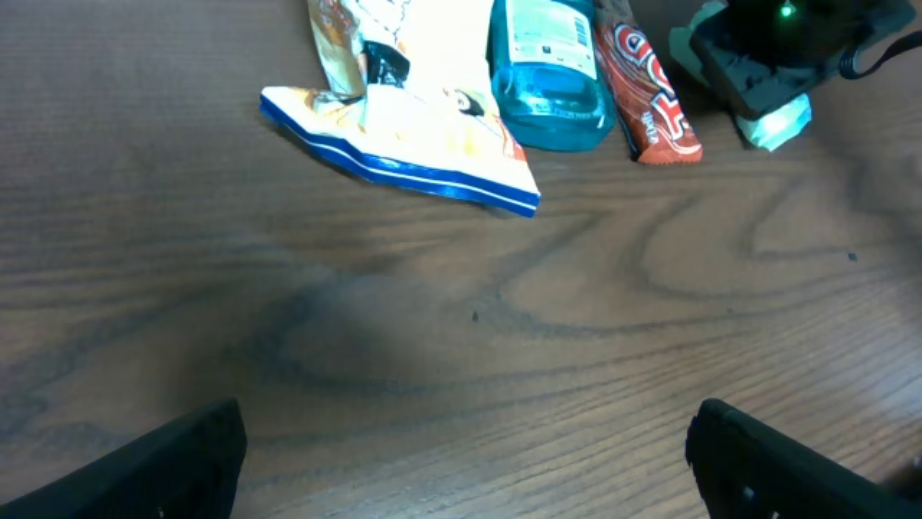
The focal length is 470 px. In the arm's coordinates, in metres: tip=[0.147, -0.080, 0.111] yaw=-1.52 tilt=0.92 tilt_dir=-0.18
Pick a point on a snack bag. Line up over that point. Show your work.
Snack bag: pixel (401, 124)
Where the gripper would land: (379, 452)
Offset right in the picture ~ -0.010 m (measured in the arm's xy plane; from this camera angle, the point appears right of the landing spot)
Offset up in the picture ~ 0.127 m
Picture right, in the arm's axes = (cos(yaw), sin(yaw)) = (cos(-1.52), sin(-1.52)) = (0.051, -0.999)
Picture up, in the arm's axes = (-sin(yaw), cos(yaw)) = (0.999, 0.051)
Move = offset right * picture right + offset up * picture up = -0.010 * (0.051, -0.999) + 0.127 * (0.999, 0.051) = (0.126, 0.016) m
Target = tip + move = (0.147, -0.080) + (0.126, 0.016) = (0.273, -0.064) m
Distance to move = sqrt(0.126**2 + 0.016**2) = 0.127 m
Lined up already (within 0.02 m)? 0.127 >= 0.02, so no
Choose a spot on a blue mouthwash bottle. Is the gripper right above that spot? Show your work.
Blue mouthwash bottle: pixel (552, 94)
Where the gripper would land: (379, 452)
Offset right in the picture ~ 0.079 m
Offset up in the picture ~ 0.194 m
Picture right, in the arm's axes = (cos(yaw), sin(yaw)) = (cos(-1.52), sin(-1.52)) = (0.051, -0.999)
Picture up, in the arm's axes = (-sin(yaw), cos(yaw)) = (0.999, 0.051)
Move = offset right * picture right + offset up * picture up = 0.079 * (0.051, -0.999) + 0.194 * (0.999, 0.051) = (0.198, -0.069) m
Target = tip + move = (0.147, -0.080) + (0.198, -0.069) = (0.345, -0.149) m
Distance to move = sqrt(0.198**2 + (-0.069)**2) = 0.210 m
Lined up (within 0.02 m)? 0.210 >= 0.02, so no
